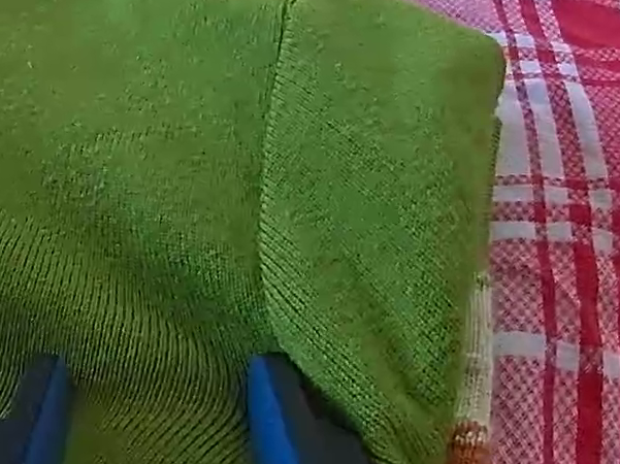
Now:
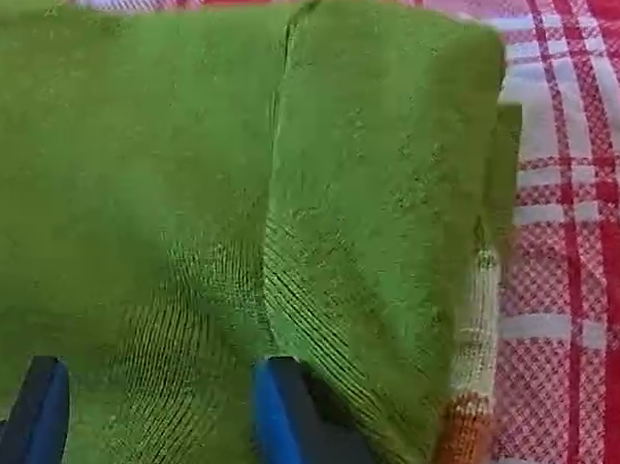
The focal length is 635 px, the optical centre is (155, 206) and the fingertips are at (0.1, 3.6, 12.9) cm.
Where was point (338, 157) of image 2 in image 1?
[343, 157]
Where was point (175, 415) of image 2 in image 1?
[151, 410]
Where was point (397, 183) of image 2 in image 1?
[411, 194]
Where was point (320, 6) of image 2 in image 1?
out of view
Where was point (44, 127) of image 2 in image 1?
[1, 85]
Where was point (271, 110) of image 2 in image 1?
[264, 94]
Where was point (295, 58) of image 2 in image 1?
[293, 39]
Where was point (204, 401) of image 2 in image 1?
[184, 398]
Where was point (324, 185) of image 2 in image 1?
[326, 186]
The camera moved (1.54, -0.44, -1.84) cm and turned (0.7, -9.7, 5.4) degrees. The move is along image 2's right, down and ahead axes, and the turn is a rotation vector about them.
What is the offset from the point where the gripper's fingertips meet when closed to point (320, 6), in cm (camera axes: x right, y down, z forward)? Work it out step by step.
Same point in image 1: out of view, so can't triangulate
Estimated depth: about 16.8 cm
Right of the camera: about 4.6 cm
Down from the camera: about -5.6 cm
Offset = (right, down, depth) - fingertips = (4.6, -5.6, 16.8) - (0.1, 3.6, 12.9) = (4.5, -9.2, 3.9) cm
Between the fingers? no
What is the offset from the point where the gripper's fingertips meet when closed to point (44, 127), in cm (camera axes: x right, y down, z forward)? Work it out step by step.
Same point in image 1: (1, 85)
Lens distortion: too large to triangulate
Estimated depth: about 19.8 cm
Right of the camera = (x - centre x) * depth / focal length = (44 - 155) * 19.8 / 635 = -3.5 cm
Down from the camera = (y - centre y) * depth / focal length = (127 - 206) * 19.8 / 635 = -2.5 cm
Offset = (right, down, depth) - fingertips = (-3.5, -2.5, 19.8) - (0.1, 3.6, 12.9) = (-3.6, -6.1, 6.9) cm
Between the fingers? no
